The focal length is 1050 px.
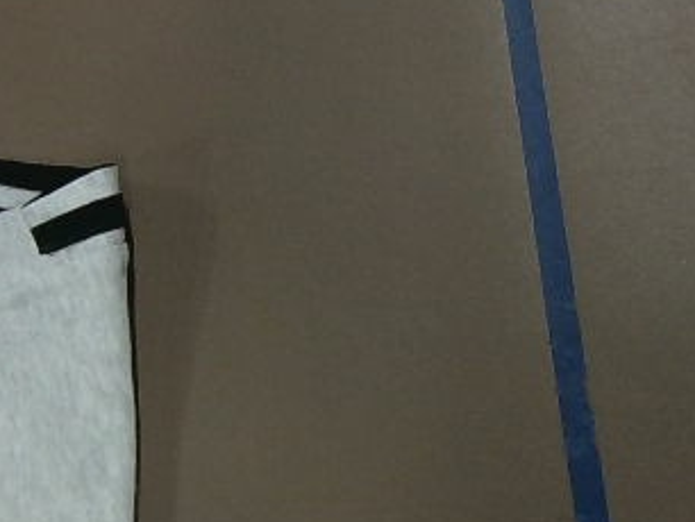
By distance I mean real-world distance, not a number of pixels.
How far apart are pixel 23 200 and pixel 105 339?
72 mm

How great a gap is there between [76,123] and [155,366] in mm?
105

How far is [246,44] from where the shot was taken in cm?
39.9

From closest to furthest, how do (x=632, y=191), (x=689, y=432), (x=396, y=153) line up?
(x=689, y=432), (x=632, y=191), (x=396, y=153)

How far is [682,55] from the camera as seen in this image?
356mm

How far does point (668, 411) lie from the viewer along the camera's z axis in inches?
12.77

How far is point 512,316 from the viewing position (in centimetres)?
34.5

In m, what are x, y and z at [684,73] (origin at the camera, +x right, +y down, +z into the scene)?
(0.115, -0.064, 0.354)

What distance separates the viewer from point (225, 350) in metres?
0.366

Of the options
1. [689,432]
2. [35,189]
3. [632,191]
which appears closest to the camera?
[689,432]

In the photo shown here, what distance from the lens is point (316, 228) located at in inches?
14.61

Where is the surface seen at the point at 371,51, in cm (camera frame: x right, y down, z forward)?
(0.9, -7.8, 38.6)

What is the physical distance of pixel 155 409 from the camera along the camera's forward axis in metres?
0.366

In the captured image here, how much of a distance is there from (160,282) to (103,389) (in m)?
0.044

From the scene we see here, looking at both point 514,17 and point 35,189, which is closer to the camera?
point 514,17

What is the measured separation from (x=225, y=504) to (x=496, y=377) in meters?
0.098

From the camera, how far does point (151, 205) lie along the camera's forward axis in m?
0.390

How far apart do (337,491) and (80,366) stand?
0.099 m

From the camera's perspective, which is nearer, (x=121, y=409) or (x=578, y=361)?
(x=578, y=361)

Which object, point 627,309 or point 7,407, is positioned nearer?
point 627,309

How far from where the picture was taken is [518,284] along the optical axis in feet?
1.139

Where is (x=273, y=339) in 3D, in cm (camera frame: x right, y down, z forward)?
(-2.5, 2.7, 36.3)

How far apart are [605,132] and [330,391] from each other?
12.8 cm
